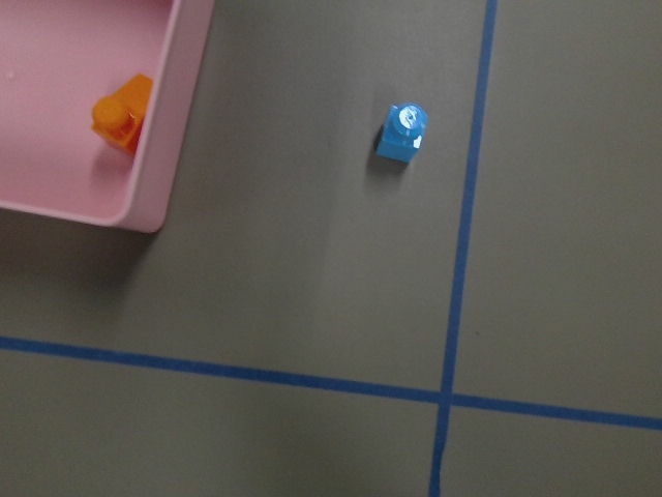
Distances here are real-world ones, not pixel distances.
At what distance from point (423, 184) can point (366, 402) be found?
191 millimetres

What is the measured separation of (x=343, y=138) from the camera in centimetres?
42.0

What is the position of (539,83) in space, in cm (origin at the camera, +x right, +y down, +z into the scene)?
(18.9, -14.9, 43.6)

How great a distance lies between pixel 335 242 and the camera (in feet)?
1.341

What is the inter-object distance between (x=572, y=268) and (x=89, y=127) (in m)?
0.434

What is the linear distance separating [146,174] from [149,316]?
0.129m

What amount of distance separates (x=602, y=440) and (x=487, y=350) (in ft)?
0.401

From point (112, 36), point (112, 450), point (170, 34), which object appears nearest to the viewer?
point (170, 34)

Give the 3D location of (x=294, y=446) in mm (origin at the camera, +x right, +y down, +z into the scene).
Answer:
(-31, 162, 387)

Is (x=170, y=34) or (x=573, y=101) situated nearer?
(x=170, y=34)

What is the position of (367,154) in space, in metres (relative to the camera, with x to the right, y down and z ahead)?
(0.031, -0.081, 0.419)

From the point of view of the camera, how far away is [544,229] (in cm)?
42.0

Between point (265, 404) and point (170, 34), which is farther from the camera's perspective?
point (265, 404)

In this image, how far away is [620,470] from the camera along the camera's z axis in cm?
39.9

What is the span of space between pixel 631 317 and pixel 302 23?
15.33 inches

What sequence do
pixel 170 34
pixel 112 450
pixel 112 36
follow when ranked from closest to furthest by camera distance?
pixel 170 34
pixel 112 450
pixel 112 36

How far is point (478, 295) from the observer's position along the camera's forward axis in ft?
1.346

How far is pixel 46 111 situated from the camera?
1.338 feet

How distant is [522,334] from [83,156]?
0.403 m

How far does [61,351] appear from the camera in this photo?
1.267ft

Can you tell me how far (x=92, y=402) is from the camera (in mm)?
383

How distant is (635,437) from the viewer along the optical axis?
40.3 centimetres
